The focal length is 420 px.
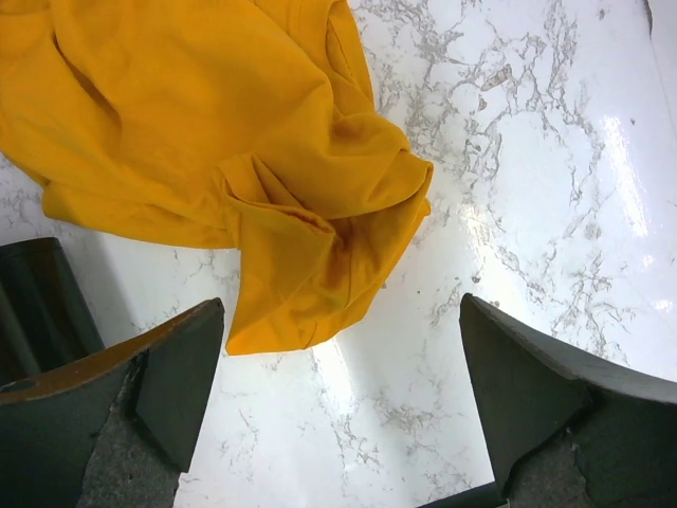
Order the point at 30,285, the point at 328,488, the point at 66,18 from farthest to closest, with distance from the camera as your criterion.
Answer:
the point at 328,488 > the point at 30,285 > the point at 66,18

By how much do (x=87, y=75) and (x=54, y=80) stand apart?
0.058ft

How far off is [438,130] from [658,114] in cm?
16.3

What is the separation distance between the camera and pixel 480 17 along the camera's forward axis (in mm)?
293

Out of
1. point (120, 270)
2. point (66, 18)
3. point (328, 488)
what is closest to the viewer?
point (66, 18)

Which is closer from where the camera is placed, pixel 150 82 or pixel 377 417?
pixel 150 82

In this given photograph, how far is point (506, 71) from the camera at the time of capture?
0.975 feet

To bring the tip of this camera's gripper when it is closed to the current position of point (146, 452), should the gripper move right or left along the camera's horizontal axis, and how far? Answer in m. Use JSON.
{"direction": "left", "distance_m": 0.043}

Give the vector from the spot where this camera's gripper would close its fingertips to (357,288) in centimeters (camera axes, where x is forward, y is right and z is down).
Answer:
(10.2, 0.9, 0.1)

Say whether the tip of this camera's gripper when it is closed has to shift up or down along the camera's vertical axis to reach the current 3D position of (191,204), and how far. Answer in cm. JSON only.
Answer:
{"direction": "up", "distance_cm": 5.0}

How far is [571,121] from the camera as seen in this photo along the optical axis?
30.1cm

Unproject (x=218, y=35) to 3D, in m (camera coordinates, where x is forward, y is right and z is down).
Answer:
(0.235, -0.072, -0.126)

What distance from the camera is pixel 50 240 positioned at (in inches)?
10.90

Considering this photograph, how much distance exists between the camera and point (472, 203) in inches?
12.11

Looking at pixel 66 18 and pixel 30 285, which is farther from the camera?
pixel 30 285

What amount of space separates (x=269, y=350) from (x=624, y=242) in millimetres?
280

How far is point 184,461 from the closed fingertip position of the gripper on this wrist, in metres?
0.068

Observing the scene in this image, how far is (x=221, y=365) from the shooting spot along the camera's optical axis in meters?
0.320

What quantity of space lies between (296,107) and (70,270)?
0.199 m

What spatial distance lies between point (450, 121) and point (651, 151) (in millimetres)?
152

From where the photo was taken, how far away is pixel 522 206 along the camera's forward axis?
12.13 inches

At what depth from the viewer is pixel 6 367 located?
0.716ft

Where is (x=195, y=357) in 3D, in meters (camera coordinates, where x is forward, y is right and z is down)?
(0.121, -0.044, 0.030)

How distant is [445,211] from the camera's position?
308 millimetres

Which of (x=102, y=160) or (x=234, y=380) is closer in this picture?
(x=102, y=160)

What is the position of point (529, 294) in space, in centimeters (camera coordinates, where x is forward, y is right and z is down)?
(31.6, 14.1, 3.0)

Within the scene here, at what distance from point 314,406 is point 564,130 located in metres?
0.281
